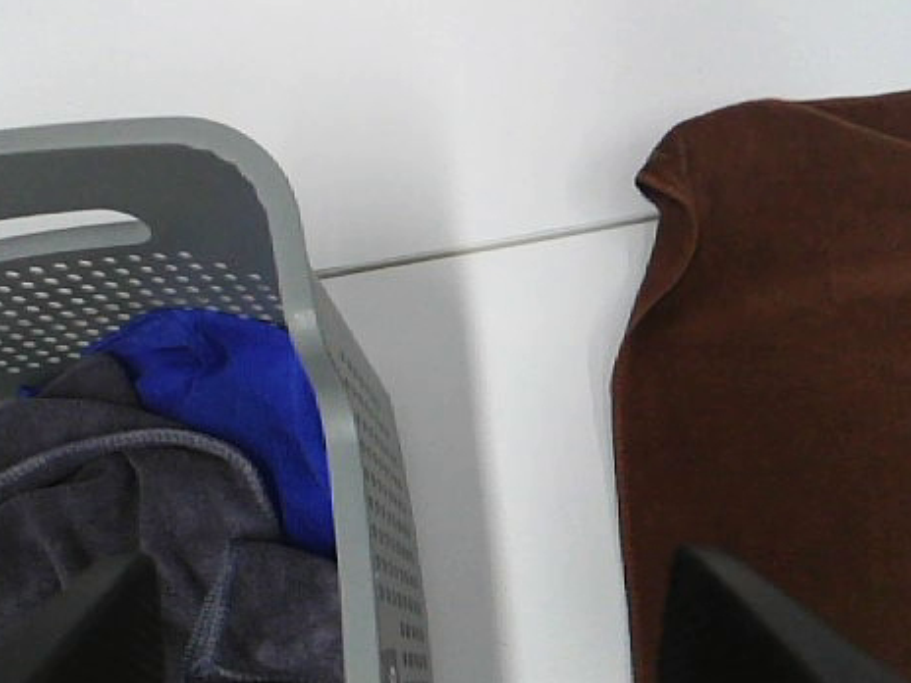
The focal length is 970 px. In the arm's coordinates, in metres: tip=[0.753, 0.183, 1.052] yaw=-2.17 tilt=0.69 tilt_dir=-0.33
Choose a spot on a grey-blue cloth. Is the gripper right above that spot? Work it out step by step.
Grey-blue cloth: pixel (69, 477)
Spot straight below the gripper: (544, 656)
Gap right in the picture: about -0.196 m
Gap up in the picture: about 0.071 m
Picture right, in the arm's axes = (cos(yaw), sin(yaw)) = (cos(-2.17), sin(-2.17)) = (-0.564, -0.826)
Picture up, in the arm's axes = (-sin(yaw), cos(yaw)) = (0.826, -0.564)
Move = gap right * picture right + gap up * picture up = -0.196 * (-0.564, -0.826) + 0.071 * (0.826, -0.564) = (0.169, 0.122) m
Goal = tip + move = (0.753, 0.183) + (0.169, 0.122) = (0.922, 0.305) m
Length of the move = sqrt(0.169^2 + 0.122^2) = 0.208 m
Lined up (within 0.02 m)? 0.208 >= 0.02, so no
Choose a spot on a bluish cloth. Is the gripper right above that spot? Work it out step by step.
Bluish cloth: pixel (222, 373)
Spot straight below the gripper: (544, 656)
Gap right in the picture: about -0.133 m
Gap up in the picture: about 0.115 m
Picture right, in the arm's axes = (cos(yaw), sin(yaw)) = (cos(-2.17), sin(-2.17)) = (-0.564, -0.826)
Picture up, in the arm's axes = (-sin(yaw), cos(yaw)) = (0.826, -0.564)
Move = gap right * picture right + gap up * picture up = -0.133 * (-0.564, -0.826) + 0.115 * (0.826, -0.564) = (0.170, 0.045) m
Goal = tip + move = (0.753, 0.183) + (0.170, 0.045) = (0.923, 0.228) m
Length of the move = sqrt(0.170^2 + 0.045^2) = 0.176 m
Lined up (within 0.02 m)? 0.176 >= 0.02, so no
